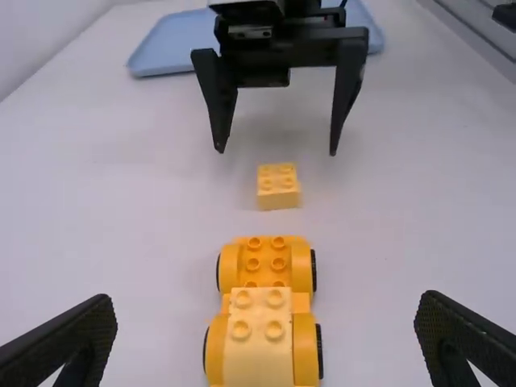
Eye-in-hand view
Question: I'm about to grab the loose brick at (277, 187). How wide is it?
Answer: 0.034 metres.

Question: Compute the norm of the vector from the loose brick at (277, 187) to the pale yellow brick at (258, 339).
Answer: 0.125 metres.

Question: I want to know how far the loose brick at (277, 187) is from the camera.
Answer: 0.248 metres.

